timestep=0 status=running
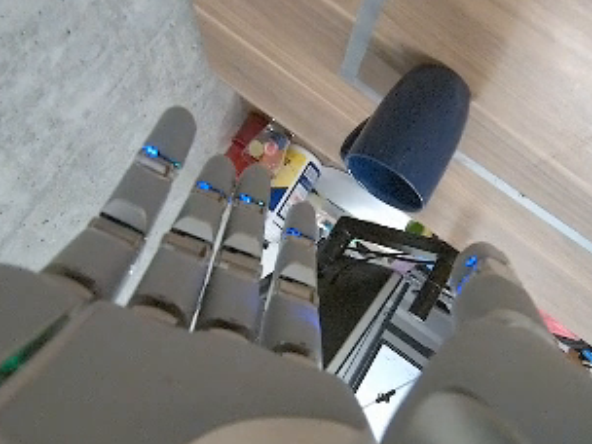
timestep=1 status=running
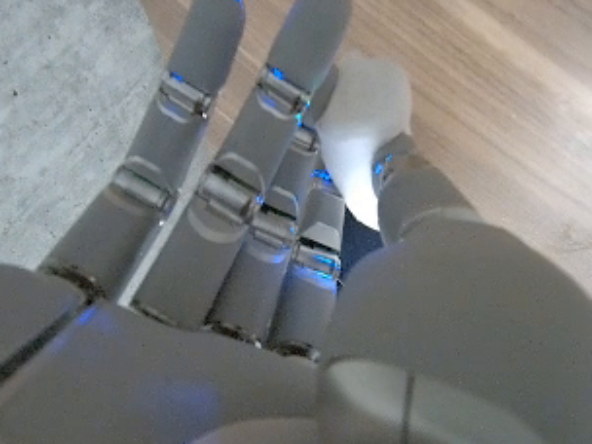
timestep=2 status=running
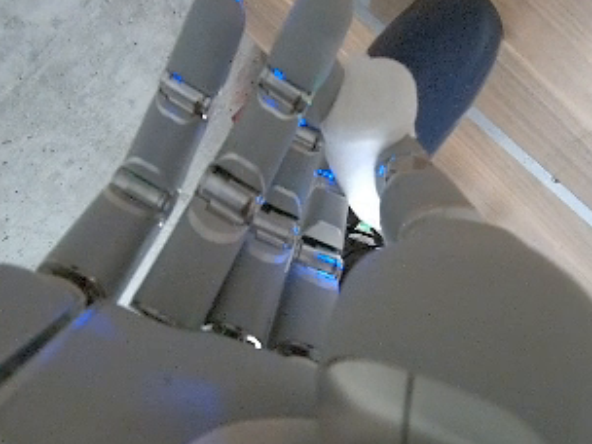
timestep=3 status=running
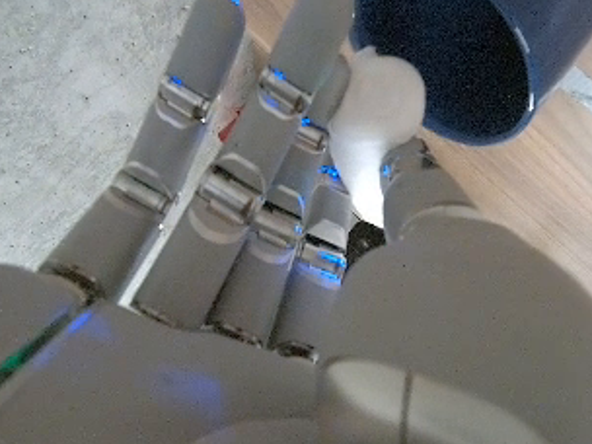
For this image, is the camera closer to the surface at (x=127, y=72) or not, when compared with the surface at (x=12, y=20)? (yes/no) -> No
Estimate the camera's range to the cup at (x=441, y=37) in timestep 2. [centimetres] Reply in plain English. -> It's roughly 27.9 cm from the lens.
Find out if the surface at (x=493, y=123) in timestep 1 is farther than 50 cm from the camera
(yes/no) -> No
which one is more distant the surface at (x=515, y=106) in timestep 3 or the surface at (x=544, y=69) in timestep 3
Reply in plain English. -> The surface at (x=515, y=106) in timestep 3, I'd say.
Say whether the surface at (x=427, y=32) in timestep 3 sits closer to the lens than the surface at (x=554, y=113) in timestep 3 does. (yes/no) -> Yes
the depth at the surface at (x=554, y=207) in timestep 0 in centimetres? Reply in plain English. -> It's 45.3 cm away.
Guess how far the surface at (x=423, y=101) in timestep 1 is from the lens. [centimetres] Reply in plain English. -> 27.5 cm or so.
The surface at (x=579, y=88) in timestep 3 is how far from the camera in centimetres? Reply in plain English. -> It's about 25.0 cm away.
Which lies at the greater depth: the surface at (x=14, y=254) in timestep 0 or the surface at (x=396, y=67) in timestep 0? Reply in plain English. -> It would be the surface at (x=14, y=254) in timestep 0.
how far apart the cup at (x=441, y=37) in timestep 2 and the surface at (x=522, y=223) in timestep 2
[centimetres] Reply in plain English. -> It comes to 27.5 cm.
